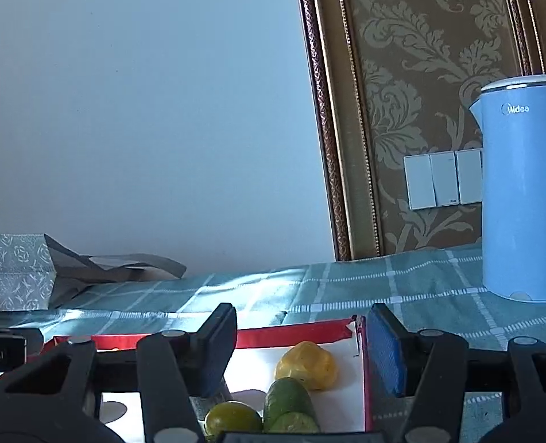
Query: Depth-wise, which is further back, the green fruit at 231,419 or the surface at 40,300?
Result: surface at 40,300
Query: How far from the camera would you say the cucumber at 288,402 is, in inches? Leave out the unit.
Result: 9.8
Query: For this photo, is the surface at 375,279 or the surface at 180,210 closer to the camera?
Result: surface at 375,279
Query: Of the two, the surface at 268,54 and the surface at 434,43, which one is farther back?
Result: surface at 268,54
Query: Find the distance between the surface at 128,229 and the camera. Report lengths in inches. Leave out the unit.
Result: 34.3
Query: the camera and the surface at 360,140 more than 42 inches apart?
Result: No
